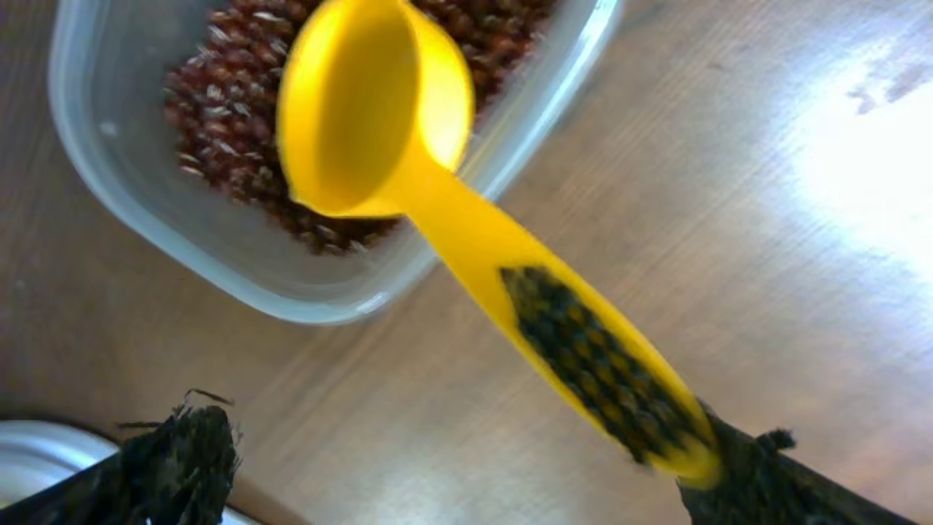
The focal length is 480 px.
> how do i move the hand so it points straight at the yellow scoop, left/right and up/down
Roughly is fine.
25 millimeters to the left; 61 millimeters up
> With 100 millimeters more along my pointing direction, would I still be short of the yellow scoop? Write 1 for yes and 0 for no.
0
